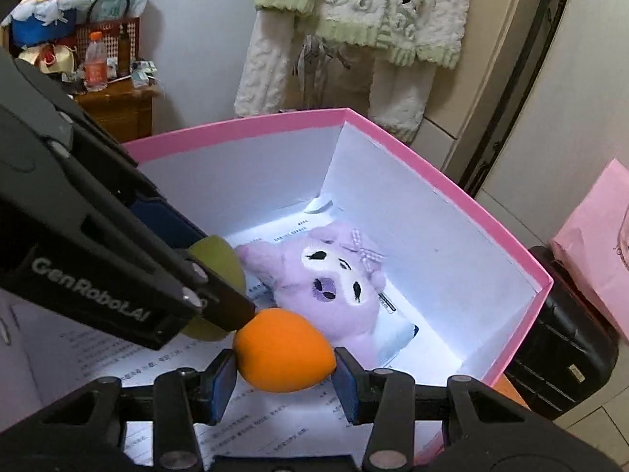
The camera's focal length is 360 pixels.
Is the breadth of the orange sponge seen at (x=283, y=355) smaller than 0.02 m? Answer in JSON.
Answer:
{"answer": false}
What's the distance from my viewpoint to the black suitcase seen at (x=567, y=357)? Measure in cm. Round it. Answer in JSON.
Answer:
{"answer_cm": 54}
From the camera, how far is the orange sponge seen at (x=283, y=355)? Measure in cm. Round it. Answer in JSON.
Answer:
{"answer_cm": 14}
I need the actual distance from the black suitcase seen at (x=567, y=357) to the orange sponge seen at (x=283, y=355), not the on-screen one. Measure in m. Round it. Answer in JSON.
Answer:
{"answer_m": 0.73}
